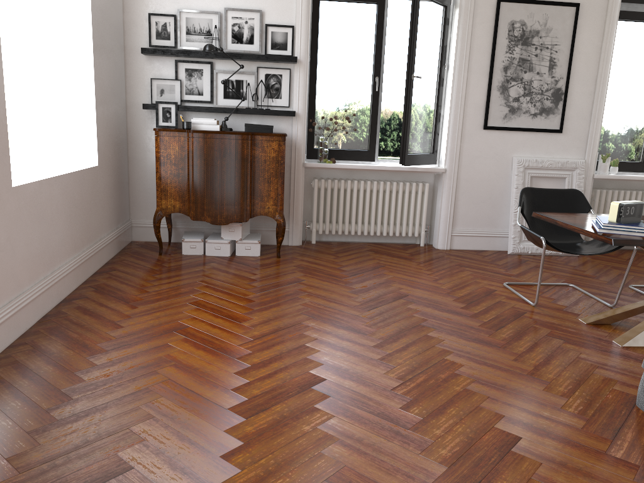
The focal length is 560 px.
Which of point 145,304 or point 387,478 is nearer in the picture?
point 387,478

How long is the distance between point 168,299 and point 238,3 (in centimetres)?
317

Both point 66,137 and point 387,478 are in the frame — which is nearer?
point 387,478

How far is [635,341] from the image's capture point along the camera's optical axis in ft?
11.9

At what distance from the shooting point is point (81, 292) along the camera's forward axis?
4.19 meters

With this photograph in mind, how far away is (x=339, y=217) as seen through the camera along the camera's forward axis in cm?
623

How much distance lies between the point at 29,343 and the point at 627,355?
360cm

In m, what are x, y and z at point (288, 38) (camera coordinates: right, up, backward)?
(-0.34, 2.17, -5.62)

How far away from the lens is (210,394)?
2.72 meters

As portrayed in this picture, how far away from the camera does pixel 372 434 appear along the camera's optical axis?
95.9 inches

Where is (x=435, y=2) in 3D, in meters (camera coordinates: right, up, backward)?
(1.16, 2.57, -5.72)

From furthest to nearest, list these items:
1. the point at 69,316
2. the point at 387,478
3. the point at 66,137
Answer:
1. the point at 66,137
2. the point at 69,316
3. the point at 387,478

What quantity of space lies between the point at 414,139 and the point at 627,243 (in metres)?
3.02

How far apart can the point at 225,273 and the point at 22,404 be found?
243cm

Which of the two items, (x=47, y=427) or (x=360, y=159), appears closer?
(x=47, y=427)

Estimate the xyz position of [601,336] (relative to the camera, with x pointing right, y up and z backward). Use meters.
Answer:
(1.89, -0.56, -3.76)

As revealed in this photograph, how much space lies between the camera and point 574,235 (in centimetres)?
471

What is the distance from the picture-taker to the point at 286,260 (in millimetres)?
5462

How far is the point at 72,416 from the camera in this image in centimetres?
247

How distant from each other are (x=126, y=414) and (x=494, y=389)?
1832 mm

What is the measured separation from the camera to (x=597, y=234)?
3.31 m

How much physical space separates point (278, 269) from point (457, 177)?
7.74 ft

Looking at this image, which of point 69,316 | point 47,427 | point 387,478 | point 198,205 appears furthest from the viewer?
point 198,205
